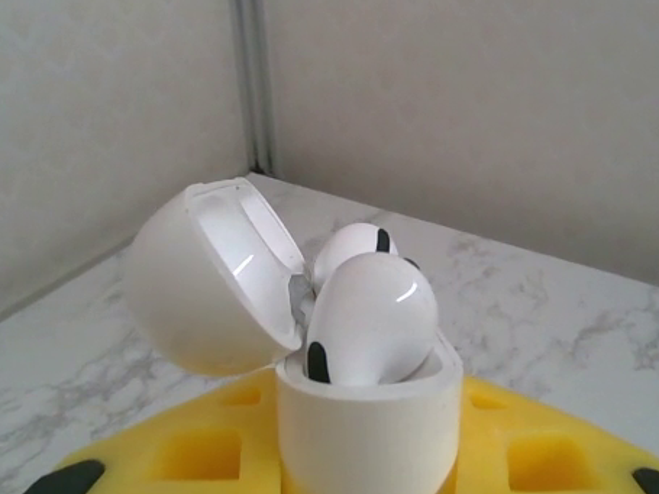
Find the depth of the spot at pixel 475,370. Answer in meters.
~0.504 m
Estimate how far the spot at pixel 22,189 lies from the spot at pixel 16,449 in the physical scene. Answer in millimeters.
~277 mm
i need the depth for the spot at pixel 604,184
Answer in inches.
~25.4 in
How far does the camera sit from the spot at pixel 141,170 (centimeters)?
~73.4 cm
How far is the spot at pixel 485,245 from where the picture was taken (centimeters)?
~67.4 cm
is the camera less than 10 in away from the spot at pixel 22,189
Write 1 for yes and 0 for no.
0
